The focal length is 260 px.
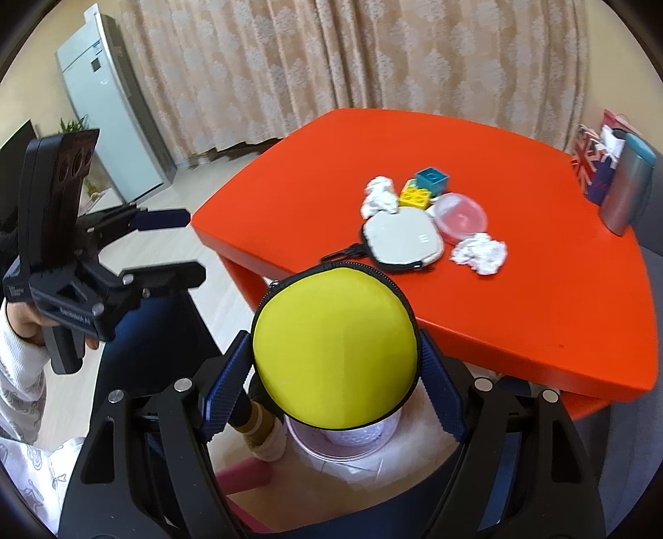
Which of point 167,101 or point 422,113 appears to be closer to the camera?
point 422,113

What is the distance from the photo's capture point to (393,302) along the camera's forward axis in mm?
95

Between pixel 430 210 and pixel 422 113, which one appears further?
pixel 422 113

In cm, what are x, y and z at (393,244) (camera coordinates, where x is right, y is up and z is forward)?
(6.0, 2.3, 24.1)

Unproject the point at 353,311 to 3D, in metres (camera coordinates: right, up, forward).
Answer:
(0.008, -0.016, 0.096)

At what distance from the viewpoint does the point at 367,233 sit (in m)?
0.256

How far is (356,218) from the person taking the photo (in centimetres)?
29.6

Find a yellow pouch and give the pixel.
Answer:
(335, 348)

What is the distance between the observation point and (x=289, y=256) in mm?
276

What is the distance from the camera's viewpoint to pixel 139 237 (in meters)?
1.325

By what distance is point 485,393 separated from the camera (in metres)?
0.065

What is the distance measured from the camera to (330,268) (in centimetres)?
10.5

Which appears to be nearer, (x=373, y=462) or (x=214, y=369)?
(x=214, y=369)

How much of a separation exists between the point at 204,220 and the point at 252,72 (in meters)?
1.277

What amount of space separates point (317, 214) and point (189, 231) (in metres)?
1.185

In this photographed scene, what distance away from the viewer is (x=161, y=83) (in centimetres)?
111.8

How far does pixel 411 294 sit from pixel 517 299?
107 millimetres

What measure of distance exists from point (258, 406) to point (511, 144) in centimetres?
77.2
